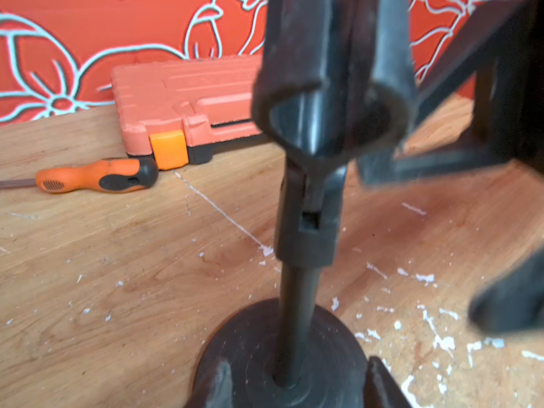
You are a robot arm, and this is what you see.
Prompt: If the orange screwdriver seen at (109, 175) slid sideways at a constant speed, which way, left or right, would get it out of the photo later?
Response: right

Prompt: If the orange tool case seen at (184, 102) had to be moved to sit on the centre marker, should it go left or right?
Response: right

